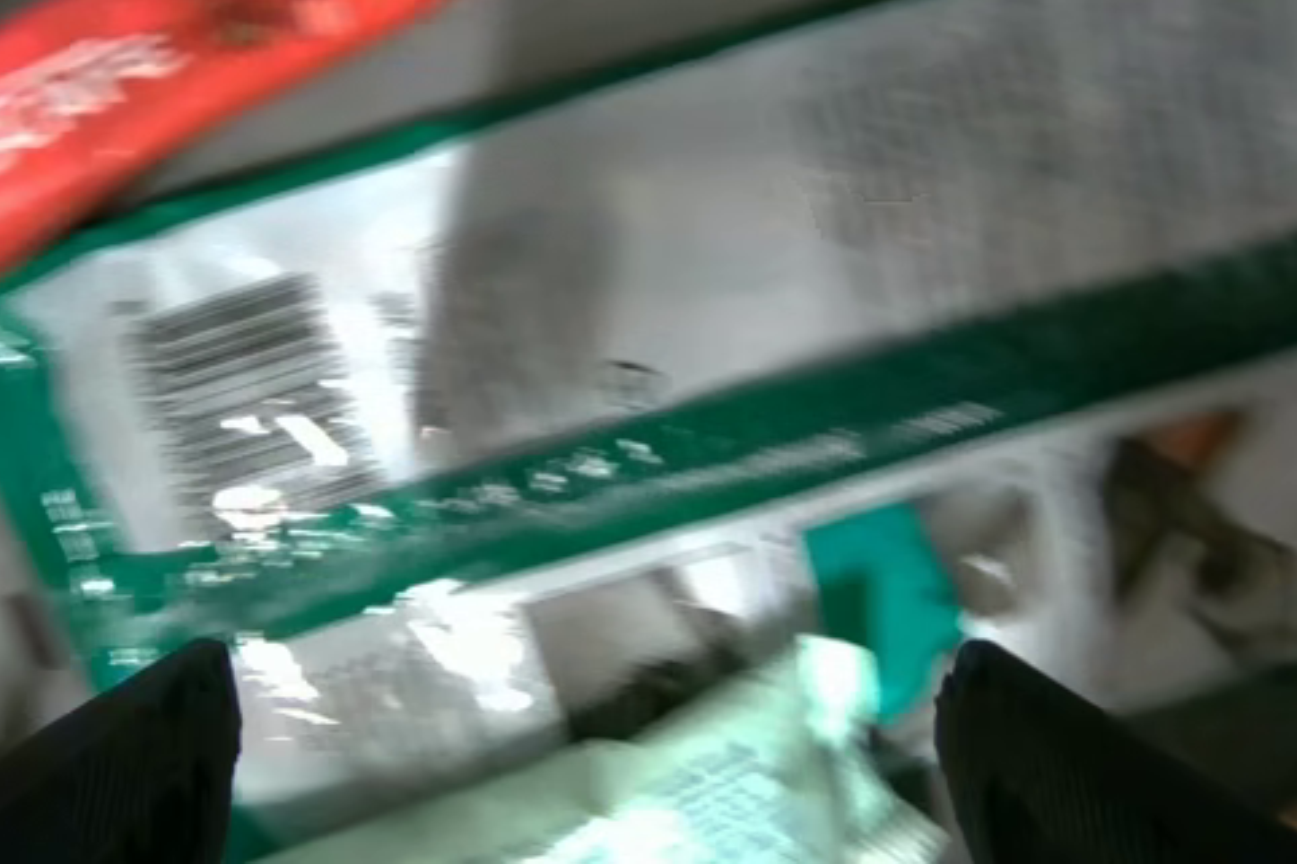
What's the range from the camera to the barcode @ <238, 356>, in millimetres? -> 139 mm
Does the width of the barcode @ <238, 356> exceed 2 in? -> nope
